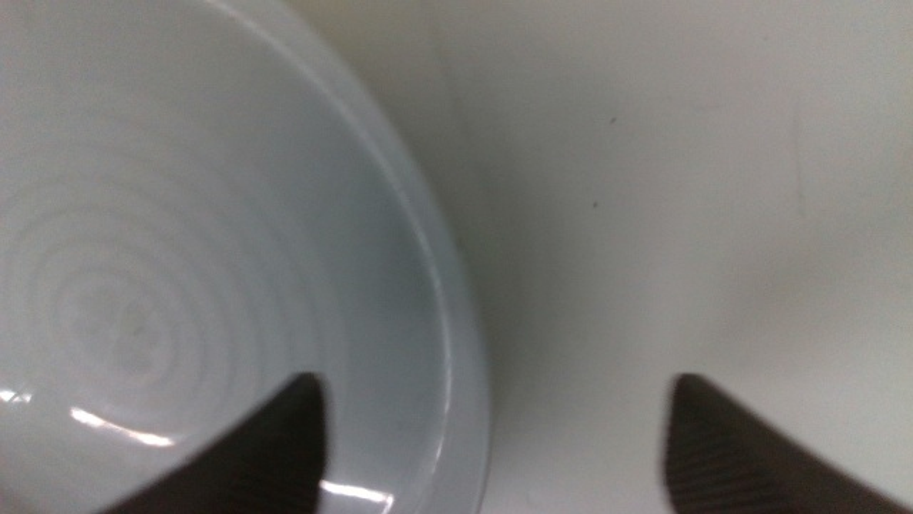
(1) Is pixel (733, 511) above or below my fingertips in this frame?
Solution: below
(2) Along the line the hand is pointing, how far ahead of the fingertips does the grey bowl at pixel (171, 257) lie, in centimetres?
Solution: ~3.8 centimetres
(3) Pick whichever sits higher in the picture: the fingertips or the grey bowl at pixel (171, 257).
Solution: the grey bowl at pixel (171, 257)
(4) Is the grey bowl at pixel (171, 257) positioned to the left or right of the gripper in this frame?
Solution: left
